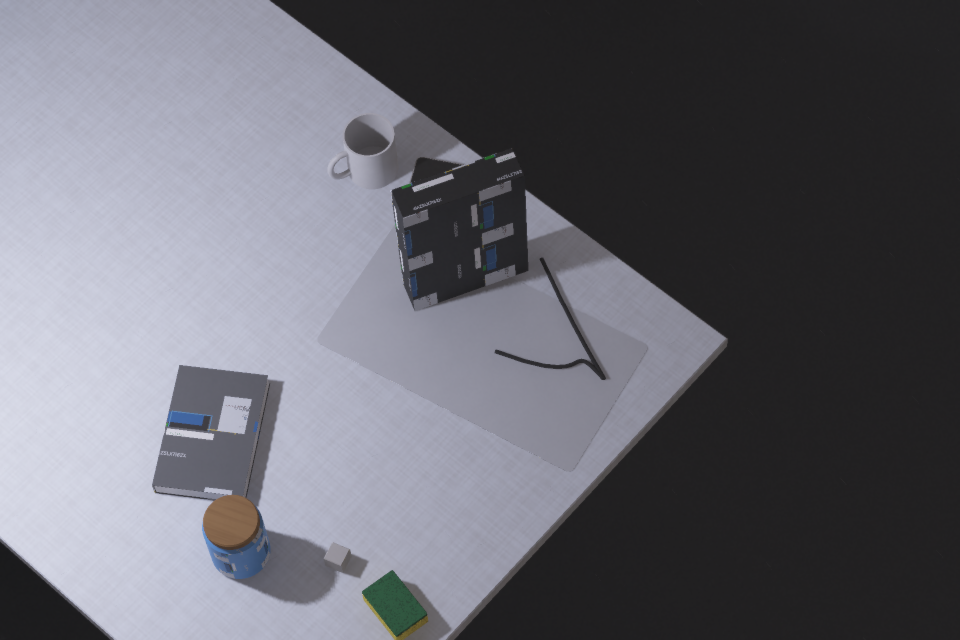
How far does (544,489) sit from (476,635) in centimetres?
85.0

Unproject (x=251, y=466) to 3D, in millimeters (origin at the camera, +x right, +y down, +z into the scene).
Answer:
(-342, 219, 3627)

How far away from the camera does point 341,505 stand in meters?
3.597

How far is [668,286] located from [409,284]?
1.114 meters

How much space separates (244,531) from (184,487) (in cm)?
17.9

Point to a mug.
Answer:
(368, 152)

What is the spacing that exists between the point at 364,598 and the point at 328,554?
0.084m

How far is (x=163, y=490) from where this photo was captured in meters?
3.607

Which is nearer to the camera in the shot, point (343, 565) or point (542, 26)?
point (343, 565)

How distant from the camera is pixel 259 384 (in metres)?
3.662

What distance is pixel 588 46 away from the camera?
4959 millimetres

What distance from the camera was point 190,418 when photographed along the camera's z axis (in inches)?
143.29

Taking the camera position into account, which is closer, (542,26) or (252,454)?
(252,454)

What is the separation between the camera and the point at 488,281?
12.295 ft

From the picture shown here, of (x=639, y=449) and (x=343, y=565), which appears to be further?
(x=639, y=449)

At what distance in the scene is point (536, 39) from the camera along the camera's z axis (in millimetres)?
4972

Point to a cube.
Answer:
(337, 557)

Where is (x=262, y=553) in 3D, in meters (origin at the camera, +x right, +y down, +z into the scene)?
(-0.315, 0.338, 3.512)

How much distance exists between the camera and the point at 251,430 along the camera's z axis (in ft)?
11.898
